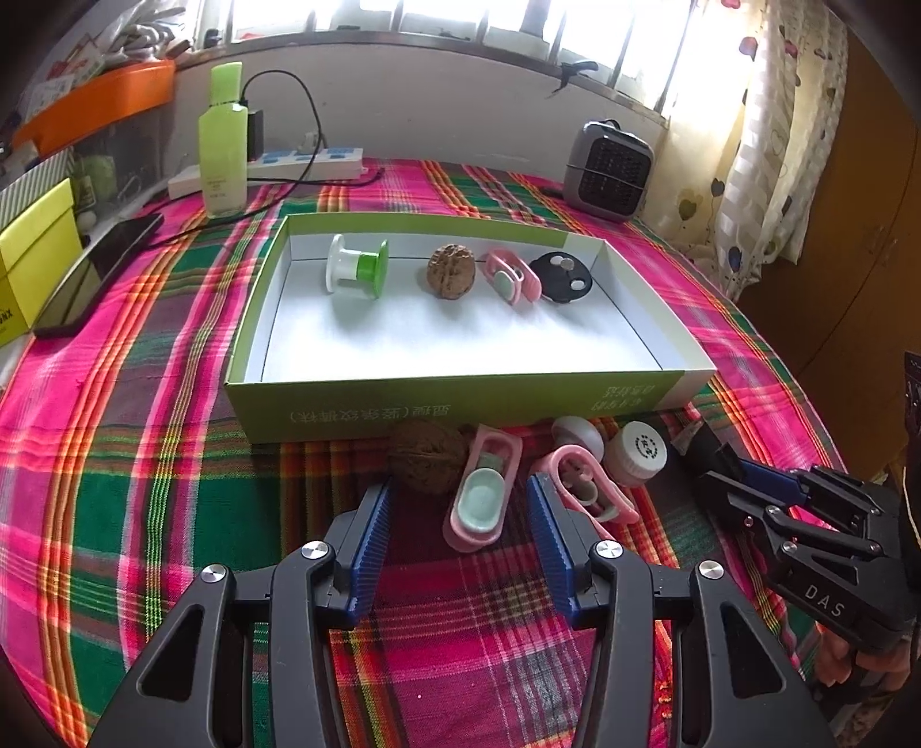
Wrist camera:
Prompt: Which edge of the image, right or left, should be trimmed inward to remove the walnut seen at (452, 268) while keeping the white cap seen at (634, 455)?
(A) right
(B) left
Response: B

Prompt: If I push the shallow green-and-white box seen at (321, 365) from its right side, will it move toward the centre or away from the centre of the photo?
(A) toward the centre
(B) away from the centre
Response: B

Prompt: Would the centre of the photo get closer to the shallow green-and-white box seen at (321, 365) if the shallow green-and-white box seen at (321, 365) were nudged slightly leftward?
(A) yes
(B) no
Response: B

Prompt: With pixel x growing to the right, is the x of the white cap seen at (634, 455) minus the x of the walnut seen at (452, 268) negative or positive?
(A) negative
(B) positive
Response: B

